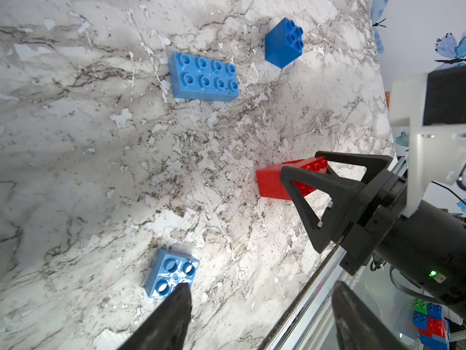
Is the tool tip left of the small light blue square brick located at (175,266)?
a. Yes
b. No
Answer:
b. No
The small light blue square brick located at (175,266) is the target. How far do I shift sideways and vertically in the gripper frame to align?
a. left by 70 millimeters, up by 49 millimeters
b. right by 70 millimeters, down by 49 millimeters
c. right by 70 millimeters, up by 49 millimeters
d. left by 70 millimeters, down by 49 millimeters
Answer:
d. left by 70 millimeters, down by 49 millimeters
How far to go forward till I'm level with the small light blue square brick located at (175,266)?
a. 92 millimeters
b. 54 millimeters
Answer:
b. 54 millimeters
